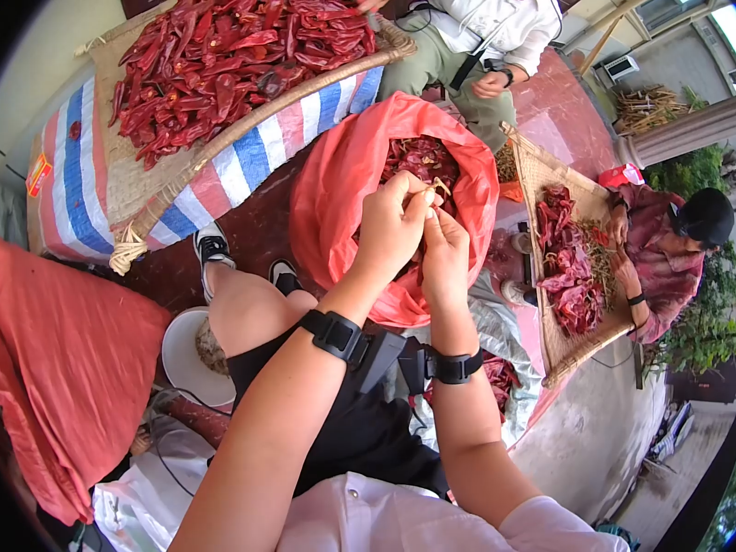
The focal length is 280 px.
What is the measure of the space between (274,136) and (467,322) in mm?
475

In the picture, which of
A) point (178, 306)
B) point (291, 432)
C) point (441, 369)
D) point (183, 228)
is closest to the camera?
point (291, 432)

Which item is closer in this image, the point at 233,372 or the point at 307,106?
the point at 233,372

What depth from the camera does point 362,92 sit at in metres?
0.573

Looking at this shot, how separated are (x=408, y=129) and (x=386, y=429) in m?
0.636

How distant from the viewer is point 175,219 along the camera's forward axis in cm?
45.4

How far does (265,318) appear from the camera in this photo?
11.10 inches

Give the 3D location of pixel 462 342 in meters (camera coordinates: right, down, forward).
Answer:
(0.102, 0.073, 0.290)

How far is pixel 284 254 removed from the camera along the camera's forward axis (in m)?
0.917

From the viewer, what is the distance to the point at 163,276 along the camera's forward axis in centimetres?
76.0

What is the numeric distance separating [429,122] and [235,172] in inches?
17.80

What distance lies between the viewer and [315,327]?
0.251 m

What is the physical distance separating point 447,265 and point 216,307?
0.326m

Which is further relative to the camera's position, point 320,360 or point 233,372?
point 233,372

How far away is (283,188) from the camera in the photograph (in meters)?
0.909

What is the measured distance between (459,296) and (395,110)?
51.3 centimetres

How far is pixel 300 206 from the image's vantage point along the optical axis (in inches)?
23.99

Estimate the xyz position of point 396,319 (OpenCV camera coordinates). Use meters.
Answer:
(0.058, 0.090, 0.578)

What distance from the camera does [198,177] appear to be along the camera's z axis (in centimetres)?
42.7

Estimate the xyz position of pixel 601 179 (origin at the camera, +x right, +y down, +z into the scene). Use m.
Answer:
(1.630, -0.673, 1.401)

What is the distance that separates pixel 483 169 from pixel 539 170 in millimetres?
179

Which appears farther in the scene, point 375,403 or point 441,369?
point 375,403

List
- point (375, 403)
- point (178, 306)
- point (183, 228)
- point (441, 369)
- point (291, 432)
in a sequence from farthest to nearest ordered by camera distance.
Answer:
point (178, 306), point (183, 228), point (375, 403), point (441, 369), point (291, 432)
